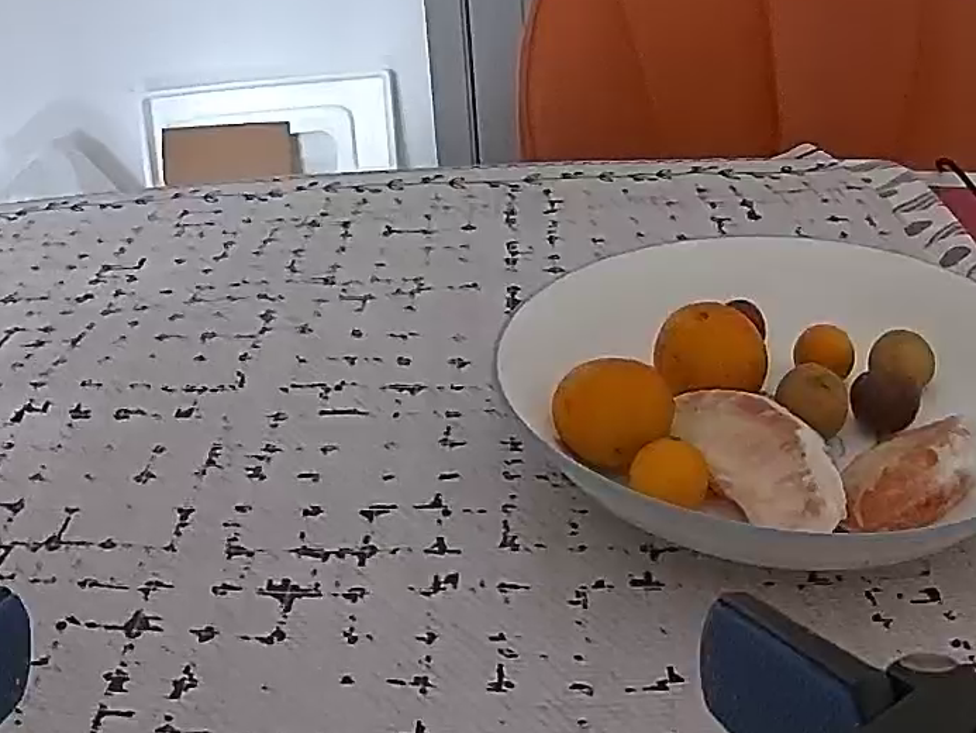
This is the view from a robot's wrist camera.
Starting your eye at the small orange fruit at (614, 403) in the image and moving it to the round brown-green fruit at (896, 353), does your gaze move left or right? right
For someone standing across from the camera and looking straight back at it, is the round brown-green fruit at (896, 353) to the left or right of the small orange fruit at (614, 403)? left
